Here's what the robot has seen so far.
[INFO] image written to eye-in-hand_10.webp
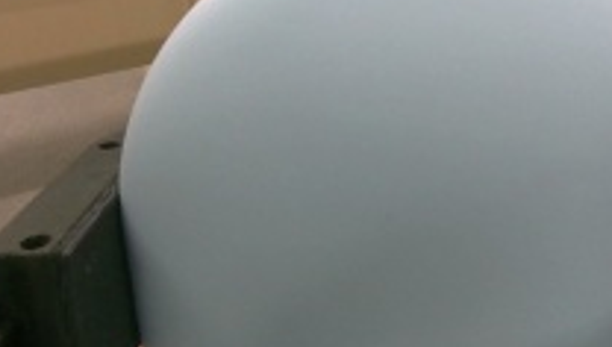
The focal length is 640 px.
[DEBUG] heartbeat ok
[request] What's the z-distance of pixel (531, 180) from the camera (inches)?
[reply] 2.8
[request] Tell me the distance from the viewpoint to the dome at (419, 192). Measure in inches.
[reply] 2.8
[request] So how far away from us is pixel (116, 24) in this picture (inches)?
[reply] 57.3
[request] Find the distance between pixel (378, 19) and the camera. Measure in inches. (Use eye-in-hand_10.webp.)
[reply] 2.8
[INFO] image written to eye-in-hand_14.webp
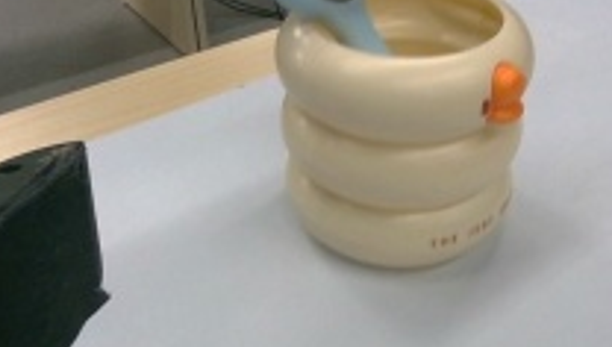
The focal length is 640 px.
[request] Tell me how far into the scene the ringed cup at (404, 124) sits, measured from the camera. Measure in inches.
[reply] 8.8
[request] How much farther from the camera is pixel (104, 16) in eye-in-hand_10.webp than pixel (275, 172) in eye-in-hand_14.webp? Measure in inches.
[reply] 42.9
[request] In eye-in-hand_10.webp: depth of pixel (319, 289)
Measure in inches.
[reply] 2.9
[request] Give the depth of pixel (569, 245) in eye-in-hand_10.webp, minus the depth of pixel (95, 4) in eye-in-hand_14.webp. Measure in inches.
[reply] -84.4
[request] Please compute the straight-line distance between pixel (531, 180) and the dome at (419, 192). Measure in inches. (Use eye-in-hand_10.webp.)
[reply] 0.5
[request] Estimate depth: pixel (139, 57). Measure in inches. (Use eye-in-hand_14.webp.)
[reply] 74.2
